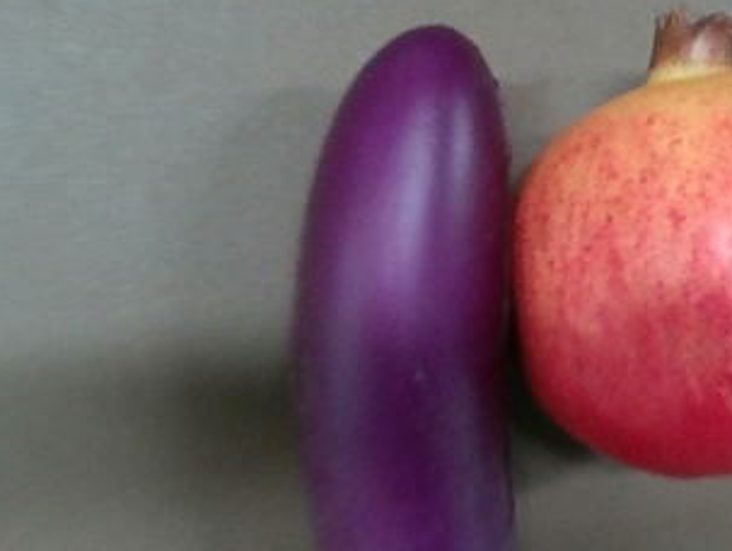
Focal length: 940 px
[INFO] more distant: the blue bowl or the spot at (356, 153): blue bowl not found
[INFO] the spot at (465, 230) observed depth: 6.6 in
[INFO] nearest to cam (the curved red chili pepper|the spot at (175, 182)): not in the image
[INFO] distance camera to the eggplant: 6.6 in
